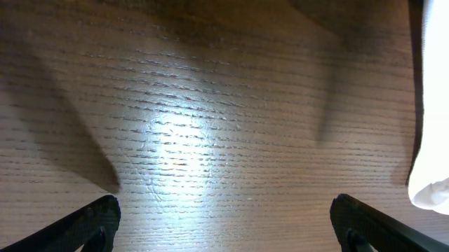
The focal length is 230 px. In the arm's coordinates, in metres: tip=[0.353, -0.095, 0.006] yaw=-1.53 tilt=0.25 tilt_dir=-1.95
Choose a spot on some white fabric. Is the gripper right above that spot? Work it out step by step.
White fabric: pixel (429, 177)
Where the gripper would land: (216, 178)
Error right in the picture ~ 0.142 m
Error up in the picture ~ -0.028 m
Picture right, in the arm's axes = (cos(yaw), sin(yaw)) = (cos(-1.53), sin(-1.53)) = (0.041, -0.999)
Picture up, in the arm's axes = (-sin(yaw), cos(yaw)) = (0.999, 0.041)
Move = error right * picture right + error up * picture up = 0.142 * (0.041, -0.999) + (-0.028) * (0.999, 0.041) = (-0.022, -0.143) m
New position = tip + move = (0.353, -0.095) + (-0.022, -0.143) = (0.331, -0.238) m
Length of the move = sqrt((-0.022)**2 + (-0.143)**2) = 0.145 m
Lined up (within 0.02 m)? 0.145 >= 0.02, so no
